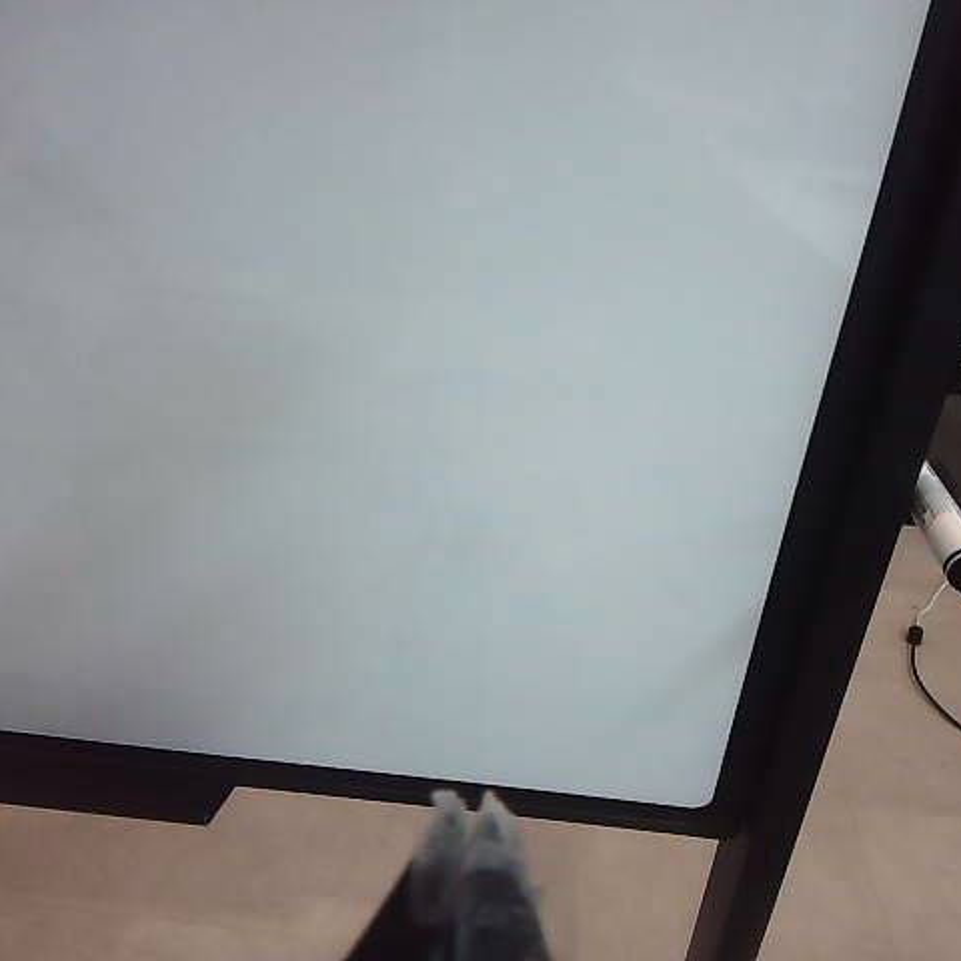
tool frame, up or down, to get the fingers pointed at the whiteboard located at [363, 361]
Down.
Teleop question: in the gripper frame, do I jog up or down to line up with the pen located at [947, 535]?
Down.
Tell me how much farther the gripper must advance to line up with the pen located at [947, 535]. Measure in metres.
0.193 metres.
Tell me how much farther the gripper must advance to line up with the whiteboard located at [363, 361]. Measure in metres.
0.239 metres.
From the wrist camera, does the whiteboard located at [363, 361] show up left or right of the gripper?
Left.
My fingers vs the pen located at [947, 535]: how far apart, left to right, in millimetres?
138 millimetres right.
